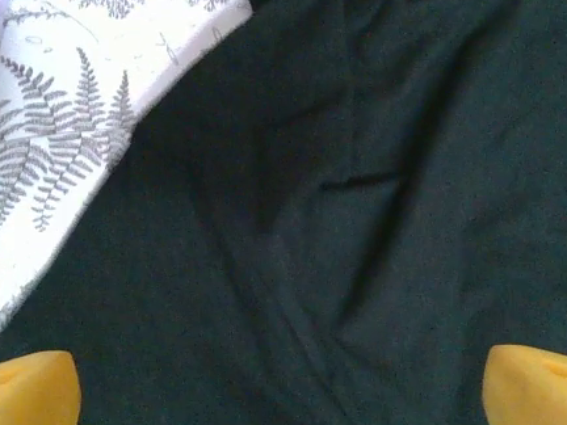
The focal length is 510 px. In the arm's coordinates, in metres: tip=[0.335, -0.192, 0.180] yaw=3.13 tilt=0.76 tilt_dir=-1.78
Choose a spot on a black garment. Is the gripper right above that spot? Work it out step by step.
Black garment: at (421, 168)
Spot straight below the gripper: (219, 352)
Gap right in the picture ≈ 0.112 m
Gap up in the picture ≈ 0.096 m
Picture right, in the arm's axes = (cos(yaw), sin(yaw)) = (cos(3.13), sin(3.13)) = (-1.000, 0.012)
Picture up, in the arm's axes = (-sin(yaw), cos(yaw)) = (-0.012, -1.000)
Move = gap right × picture right + gap up × picture up = 0.112 × (-1.000, 0.012) + 0.096 × (-0.012, -1.000) = (-0.113, -0.095) m
Goal = tip + move = (0.335, -0.192) + (-0.113, -0.095) = (0.222, -0.287) m
Distance to move = √((-0.113)² + (-0.095)²) = 0.148 m
Lined up (within 0.02 m)? 0.148 ≥ 0.02, so no
